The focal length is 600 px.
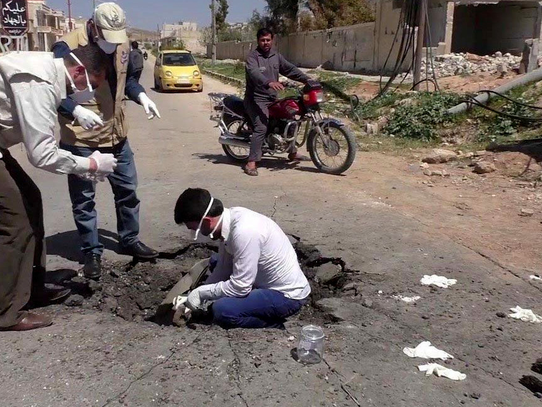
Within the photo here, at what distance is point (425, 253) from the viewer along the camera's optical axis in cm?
503

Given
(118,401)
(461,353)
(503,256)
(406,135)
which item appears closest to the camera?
(118,401)

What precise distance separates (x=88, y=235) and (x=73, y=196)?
0.31 metres

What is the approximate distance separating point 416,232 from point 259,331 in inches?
97.3

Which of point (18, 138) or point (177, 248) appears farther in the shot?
point (177, 248)

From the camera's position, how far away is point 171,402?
9.54 feet

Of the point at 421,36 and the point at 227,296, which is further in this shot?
the point at 421,36

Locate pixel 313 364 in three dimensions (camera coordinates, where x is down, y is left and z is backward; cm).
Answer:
(88, -23, -326)

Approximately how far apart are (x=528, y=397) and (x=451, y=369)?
0.39 meters

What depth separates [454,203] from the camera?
677 centimetres

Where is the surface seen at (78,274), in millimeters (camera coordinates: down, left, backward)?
(556, 1509, -4640)

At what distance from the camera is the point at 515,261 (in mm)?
4894

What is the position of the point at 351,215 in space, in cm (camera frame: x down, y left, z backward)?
(12, -83, -620)

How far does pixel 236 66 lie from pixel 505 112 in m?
28.1

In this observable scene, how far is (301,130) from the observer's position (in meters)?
11.1

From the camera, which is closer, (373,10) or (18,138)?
(18,138)

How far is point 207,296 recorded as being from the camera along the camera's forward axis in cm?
369

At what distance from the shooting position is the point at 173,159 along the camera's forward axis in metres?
9.47

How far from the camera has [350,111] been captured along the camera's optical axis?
1371 cm

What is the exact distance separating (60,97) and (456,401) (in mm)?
2639

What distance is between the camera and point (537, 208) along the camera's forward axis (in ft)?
21.3

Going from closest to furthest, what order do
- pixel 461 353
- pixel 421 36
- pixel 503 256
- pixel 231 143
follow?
pixel 461 353 → pixel 503 256 → pixel 231 143 → pixel 421 36

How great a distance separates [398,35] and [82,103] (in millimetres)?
22444
